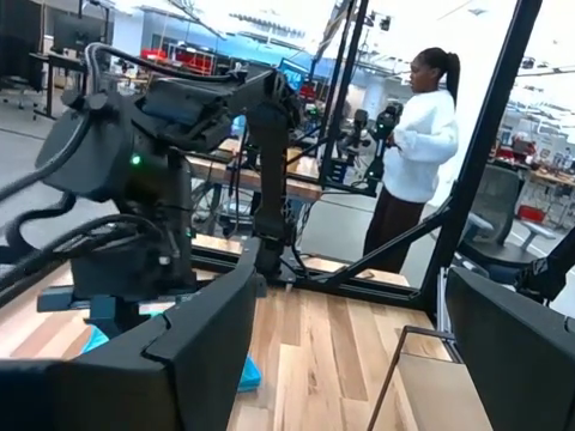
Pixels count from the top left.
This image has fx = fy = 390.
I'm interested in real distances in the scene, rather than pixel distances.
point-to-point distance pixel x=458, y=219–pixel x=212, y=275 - 0.52 m
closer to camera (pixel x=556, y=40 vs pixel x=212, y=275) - pixel x=212, y=275
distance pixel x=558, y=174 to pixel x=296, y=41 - 3.64 m
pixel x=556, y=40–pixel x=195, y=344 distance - 5.48 m
